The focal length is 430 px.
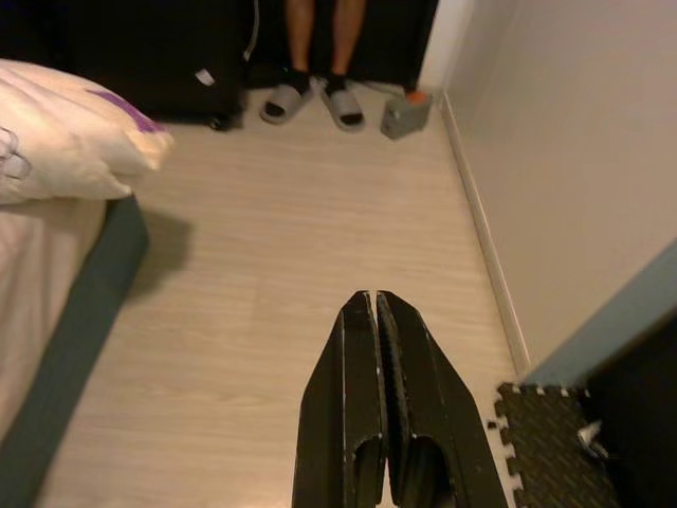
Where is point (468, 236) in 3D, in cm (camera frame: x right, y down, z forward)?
(34.1, -3.5, 116.4)

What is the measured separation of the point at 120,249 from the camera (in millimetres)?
873

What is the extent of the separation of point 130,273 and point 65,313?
0.805 ft

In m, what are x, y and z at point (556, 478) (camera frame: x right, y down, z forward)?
(0.376, 0.399, 0.757)

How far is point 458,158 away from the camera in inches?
52.97

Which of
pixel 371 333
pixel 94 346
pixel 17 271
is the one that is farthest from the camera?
pixel 94 346

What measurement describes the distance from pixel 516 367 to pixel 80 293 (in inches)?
33.05

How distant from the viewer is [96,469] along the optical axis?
2.392ft

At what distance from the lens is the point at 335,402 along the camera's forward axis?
0.07 metres

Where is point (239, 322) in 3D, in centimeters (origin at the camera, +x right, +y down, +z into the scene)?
(-21.3, 15.3, 91.8)

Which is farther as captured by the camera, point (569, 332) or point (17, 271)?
point (569, 332)

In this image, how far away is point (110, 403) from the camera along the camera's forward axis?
0.80 m

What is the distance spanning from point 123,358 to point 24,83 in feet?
1.66

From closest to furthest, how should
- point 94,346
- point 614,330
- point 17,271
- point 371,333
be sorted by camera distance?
point 371,333 < point 17,271 < point 614,330 < point 94,346

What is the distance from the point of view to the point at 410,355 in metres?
0.08

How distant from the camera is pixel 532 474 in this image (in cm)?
76.0

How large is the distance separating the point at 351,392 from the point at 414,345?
0.02 m

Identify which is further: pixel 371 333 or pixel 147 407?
pixel 147 407

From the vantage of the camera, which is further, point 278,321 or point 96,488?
point 278,321

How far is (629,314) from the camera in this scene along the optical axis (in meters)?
0.67

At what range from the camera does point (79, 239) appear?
69.9 cm

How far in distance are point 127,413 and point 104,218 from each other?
1.173 feet

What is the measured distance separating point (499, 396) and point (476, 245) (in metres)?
0.41
